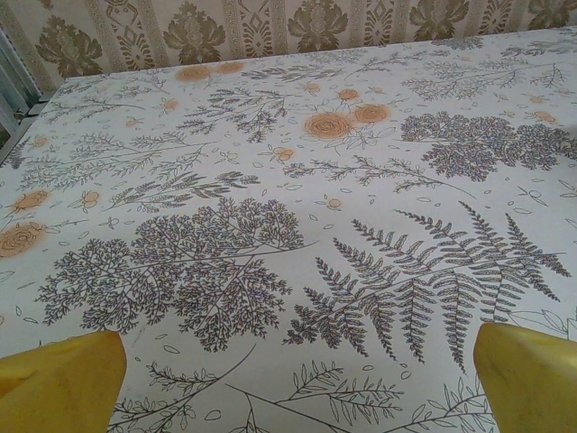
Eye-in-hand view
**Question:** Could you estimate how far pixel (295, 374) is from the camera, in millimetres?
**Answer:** 162

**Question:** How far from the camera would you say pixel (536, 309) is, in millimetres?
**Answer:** 176

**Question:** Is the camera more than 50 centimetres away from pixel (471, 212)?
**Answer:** nope

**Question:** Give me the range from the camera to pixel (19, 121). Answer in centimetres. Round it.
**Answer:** 39

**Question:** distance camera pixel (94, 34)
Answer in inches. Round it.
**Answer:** 15

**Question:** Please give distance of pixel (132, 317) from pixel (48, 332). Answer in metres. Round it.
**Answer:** 0.04

